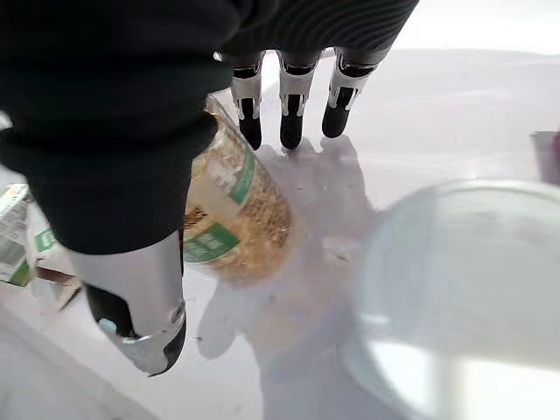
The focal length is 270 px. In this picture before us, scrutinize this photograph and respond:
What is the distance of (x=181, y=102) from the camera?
0.162ft

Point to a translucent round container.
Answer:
(464, 290)

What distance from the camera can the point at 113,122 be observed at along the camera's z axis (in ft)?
0.146

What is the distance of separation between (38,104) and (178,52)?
0.075ft

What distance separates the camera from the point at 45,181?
1.80 inches

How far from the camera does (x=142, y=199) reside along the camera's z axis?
53 millimetres

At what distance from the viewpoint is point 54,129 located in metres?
0.043

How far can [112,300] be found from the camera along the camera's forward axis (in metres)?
0.063

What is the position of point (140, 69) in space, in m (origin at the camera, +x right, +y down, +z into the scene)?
(-0.021, -0.022, 0.043)

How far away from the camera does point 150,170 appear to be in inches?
1.98

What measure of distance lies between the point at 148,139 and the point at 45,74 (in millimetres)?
16

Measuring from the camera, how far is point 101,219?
0.051 meters

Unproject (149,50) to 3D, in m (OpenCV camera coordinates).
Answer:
(-0.020, -0.026, 0.043)

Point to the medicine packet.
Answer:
(234,206)
